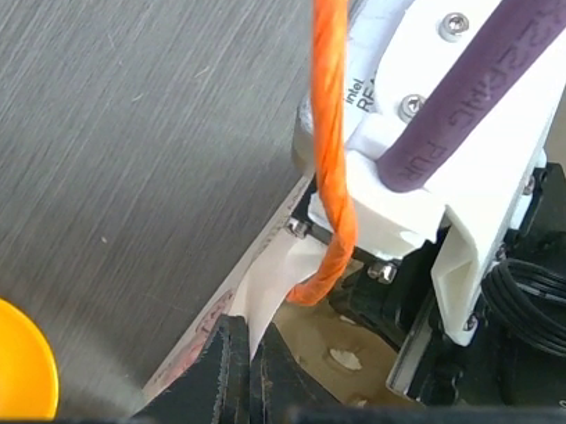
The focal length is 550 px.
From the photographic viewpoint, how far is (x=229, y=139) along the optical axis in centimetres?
38.2

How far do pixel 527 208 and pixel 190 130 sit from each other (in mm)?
261

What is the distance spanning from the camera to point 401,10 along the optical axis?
10.7 cm

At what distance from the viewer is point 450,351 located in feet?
0.459

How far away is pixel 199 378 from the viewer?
0.308 feet

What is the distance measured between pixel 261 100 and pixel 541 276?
0.904 ft

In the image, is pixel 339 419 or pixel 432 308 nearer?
pixel 339 419

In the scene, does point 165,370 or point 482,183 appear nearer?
point 482,183

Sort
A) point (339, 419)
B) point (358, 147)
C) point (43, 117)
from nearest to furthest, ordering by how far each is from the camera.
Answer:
1. point (339, 419)
2. point (358, 147)
3. point (43, 117)

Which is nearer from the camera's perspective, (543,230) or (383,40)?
(383,40)

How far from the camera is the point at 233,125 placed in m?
0.384

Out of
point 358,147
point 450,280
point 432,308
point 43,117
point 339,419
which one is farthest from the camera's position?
point 43,117

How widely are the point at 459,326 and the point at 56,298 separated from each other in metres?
0.280

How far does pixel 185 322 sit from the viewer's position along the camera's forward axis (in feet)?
1.202

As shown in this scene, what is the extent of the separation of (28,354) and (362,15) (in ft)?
0.878

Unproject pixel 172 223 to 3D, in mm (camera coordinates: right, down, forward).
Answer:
(-75, 8, 366)

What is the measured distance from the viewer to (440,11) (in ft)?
0.346

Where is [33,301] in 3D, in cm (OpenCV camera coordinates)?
(-15.7, 5.6, 33.2)

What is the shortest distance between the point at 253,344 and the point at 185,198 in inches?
10.36

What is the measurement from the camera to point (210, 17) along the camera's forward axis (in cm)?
38.0

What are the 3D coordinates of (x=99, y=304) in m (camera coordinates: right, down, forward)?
(-0.120, 0.060, 0.347)

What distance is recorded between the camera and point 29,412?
0.288 metres

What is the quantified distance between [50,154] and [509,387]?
11.61 inches
